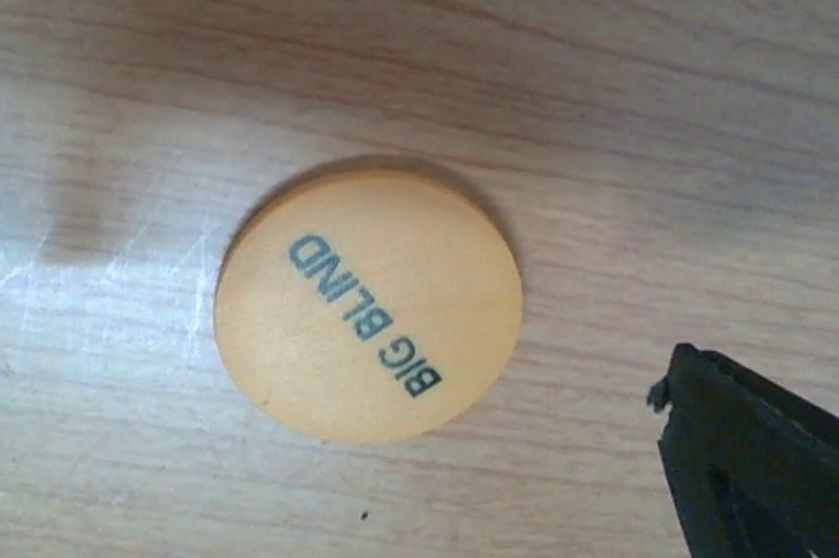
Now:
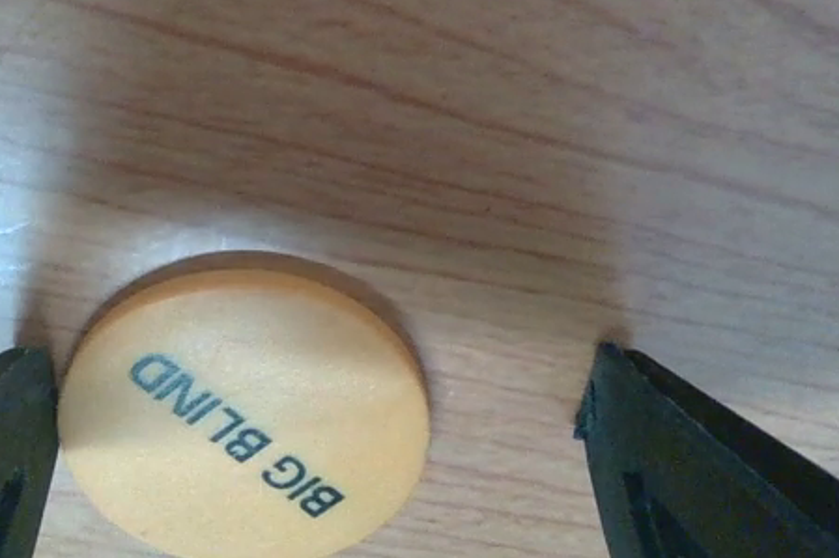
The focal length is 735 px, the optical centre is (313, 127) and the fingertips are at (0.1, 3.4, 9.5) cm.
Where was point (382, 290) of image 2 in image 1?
[495, 189]
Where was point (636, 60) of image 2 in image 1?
out of view
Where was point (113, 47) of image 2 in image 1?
out of view
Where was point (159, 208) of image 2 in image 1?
[322, 125]
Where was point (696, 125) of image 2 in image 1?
[742, 40]
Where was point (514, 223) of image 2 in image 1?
[604, 127]
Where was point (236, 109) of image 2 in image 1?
[386, 40]
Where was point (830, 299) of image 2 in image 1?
out of view
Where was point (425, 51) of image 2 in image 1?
out of view
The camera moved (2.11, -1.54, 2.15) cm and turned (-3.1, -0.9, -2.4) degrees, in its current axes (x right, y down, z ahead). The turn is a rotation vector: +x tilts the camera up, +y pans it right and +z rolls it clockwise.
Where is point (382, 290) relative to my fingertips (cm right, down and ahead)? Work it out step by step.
Match in image 1: (495, 189)
Lens distortion: small
Without the rotation = (495, 189) rotated by (3.1, 0.9, 2.4) degrees = (505, 157)
Parallax in y = 157 − 290 = -133 px
Pixels from centre = 157 − 127 = 30 px
Depth = (focal length × move down − pixels from centre × move ahead) / parallax = (735 × (-1.54) − 30 × 2.15) / (-133) = (-1131.9 − 64.5) / (-133) = -1196.4 / (-133) = 9.0 cm
Right of the camera = (x − centre x) × depth / focal length = (382 − 313) × 9.0 / 735 = 0.8 cm
Down from the camera = (y − centre y) × depth / focal length = (290 − 127) × 9.0 / 735 = 2.0 cm
Offset = (right, down, depth) − fingertips = (0.8, 2.0, 9.0) − (0.1, 3.4, 9.5) = (0.7, -1.4, -0.5) cm
Would the fingertips close on that exact spot? maybe
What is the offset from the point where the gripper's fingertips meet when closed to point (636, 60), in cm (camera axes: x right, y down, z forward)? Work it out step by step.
Match in image 1: out of view, so can't triangulate
Depth by eye ≈ 7.9 cm
Right of the camera = (x − centre x) × depth / focal length = (636 − 313) × 7.9 / 735 = 3.5 cm
Down from the camera = (y − centre y) × depth / focal length = (60 − 127) × 7.9 / 735 = -0.7 cm
Offset = (right, down, depth) − fingertips = (3.5, -0.7, 7.9) − (0.1, 3.4, 9.5) = (3.4, -4.1, -1.6) cm
Would the fingertips close on that exact spot? no
